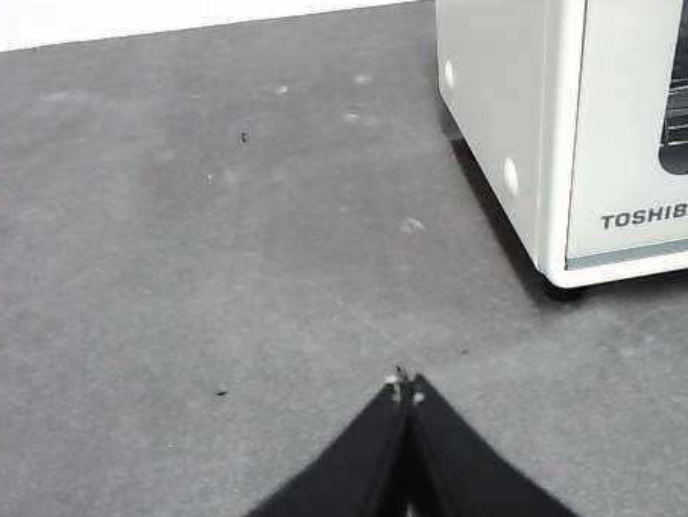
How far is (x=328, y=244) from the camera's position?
1.201 ft

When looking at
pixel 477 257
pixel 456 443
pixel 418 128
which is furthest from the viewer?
pixel 418 128

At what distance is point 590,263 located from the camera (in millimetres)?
267

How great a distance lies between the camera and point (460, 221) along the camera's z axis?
1.204ft

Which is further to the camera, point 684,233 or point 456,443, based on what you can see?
point 684,233

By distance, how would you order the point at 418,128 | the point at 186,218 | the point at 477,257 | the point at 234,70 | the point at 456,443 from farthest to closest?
the point at 234,70 → the point at 418,128 → the point at 186,218 → the point at 477,257 → the point at 456,443

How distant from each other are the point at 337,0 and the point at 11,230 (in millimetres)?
418

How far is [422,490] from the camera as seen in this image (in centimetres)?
10.2

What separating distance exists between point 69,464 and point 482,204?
0.23 m

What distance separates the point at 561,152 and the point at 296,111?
30.4cm

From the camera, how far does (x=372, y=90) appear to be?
1.728 feet

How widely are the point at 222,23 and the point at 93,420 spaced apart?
513 mm

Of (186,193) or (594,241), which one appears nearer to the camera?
(594,241)

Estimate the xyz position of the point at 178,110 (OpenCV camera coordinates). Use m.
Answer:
(-0.124, -0.112, 0.538)

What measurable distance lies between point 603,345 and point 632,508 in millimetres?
76

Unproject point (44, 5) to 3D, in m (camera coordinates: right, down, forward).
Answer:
(-0.278, -0.237, 0.678)

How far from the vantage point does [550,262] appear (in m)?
0.27

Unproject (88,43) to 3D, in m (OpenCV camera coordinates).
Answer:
(-0.245, -0.208, 0.696)

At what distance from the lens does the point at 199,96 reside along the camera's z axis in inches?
21.79

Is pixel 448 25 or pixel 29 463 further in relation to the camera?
pixel 448 25

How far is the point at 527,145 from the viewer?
26.2cm

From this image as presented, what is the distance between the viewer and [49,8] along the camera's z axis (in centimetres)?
68.1

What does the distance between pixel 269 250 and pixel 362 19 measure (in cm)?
38.3
